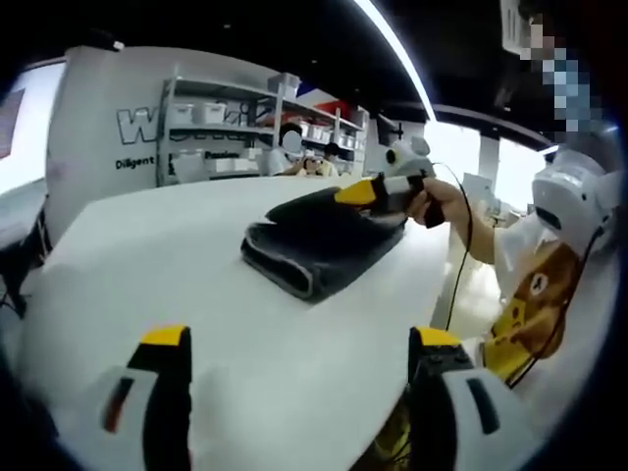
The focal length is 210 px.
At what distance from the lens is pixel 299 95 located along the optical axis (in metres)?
3.52

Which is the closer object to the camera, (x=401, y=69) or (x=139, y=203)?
(x=139, y=203)

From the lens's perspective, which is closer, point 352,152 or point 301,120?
point 301,120

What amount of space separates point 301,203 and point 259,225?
0.09m

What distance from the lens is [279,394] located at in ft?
0.37

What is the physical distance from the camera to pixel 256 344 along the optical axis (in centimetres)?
15.4

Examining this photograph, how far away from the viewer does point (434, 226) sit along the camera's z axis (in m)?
0.27

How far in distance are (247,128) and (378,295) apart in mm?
2554

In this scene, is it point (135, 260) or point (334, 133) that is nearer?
point (135, 260)

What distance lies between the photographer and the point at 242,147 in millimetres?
2928

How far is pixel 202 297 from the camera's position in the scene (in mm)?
199

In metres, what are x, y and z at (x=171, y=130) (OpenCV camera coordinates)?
(-1.644, -1.250, 1.833)

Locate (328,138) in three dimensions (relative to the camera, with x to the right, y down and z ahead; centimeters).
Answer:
(37.6, -184.6, 363.9)

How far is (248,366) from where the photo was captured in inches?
5.20

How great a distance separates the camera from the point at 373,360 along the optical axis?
0.475 feet

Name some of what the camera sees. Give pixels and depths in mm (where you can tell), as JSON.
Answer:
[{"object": "dark grey plush towel", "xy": [319, 240]}, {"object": "white round-edged table", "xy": [137, 265], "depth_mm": 228}, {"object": "grey shelving", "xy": [245, 132]}]

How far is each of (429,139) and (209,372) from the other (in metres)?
6.46

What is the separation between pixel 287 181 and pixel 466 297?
2033mm
